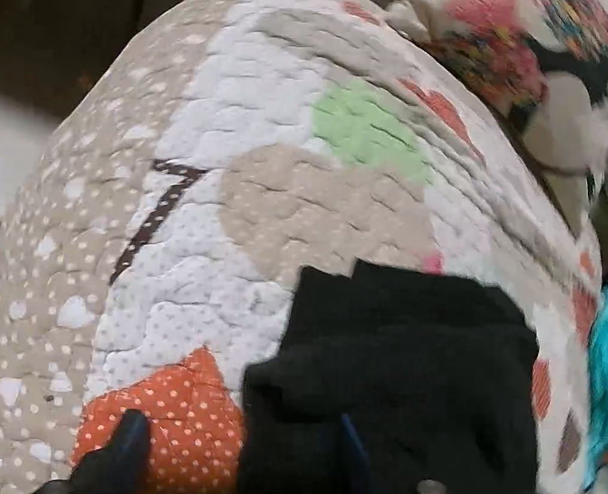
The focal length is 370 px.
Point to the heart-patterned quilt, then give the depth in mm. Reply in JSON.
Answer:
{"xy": [185, 251], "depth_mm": 138}

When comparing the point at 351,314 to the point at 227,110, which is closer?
the point at 351,314

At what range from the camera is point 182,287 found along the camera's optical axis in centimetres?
13.2

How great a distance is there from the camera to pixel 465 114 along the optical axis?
327 millimetres

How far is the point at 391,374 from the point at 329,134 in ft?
0.42

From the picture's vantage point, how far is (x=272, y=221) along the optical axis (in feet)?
0.52

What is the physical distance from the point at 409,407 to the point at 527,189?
1.111 ft

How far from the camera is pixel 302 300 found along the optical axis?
0.15m

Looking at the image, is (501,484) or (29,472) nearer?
(29,472)

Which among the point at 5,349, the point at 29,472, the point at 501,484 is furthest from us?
the point at 501,484

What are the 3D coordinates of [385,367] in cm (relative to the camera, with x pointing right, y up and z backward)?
(3.4, -4.7, -14.1)

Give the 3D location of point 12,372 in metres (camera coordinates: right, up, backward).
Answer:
(-0.108, -0.043, -0.100)

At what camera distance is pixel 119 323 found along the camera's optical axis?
0.12 m

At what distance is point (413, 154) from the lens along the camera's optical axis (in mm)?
242

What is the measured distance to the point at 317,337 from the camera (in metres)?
0.14

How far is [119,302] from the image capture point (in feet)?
0.40

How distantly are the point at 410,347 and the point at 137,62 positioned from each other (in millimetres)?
220

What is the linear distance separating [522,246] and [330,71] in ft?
0.75
